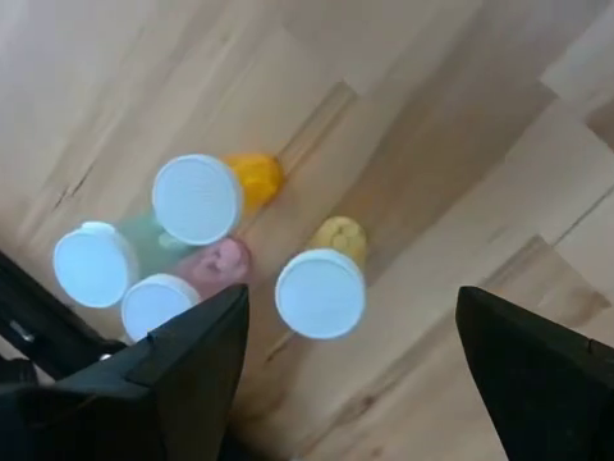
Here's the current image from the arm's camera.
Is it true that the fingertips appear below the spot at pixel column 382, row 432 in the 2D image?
No.
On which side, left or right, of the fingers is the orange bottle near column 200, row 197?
Left.
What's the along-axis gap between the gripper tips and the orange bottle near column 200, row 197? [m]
0.022m.
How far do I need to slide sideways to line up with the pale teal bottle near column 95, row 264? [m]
0.083m left.
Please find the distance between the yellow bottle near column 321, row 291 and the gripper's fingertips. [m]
0.018m.
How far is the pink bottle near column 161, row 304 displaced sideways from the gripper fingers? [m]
0.062m left.
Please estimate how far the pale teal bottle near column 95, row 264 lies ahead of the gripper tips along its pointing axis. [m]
0.024m.
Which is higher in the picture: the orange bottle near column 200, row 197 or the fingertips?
The orange bottle near column 200, row 197.
